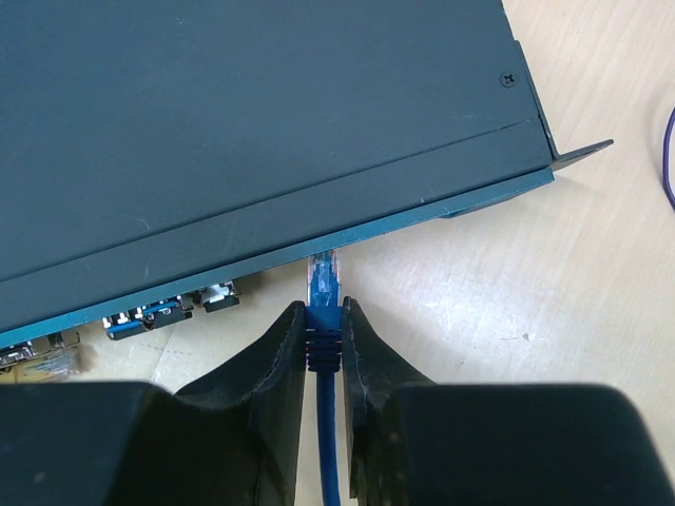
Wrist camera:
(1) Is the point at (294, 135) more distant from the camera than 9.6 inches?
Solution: No.
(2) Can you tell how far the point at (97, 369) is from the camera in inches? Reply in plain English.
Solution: 6.9 inches or so.
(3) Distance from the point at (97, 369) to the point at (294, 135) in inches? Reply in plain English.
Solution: Straight line: 5.1 inches.
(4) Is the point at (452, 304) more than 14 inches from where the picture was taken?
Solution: No.
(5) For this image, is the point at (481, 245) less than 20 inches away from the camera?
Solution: Yes.
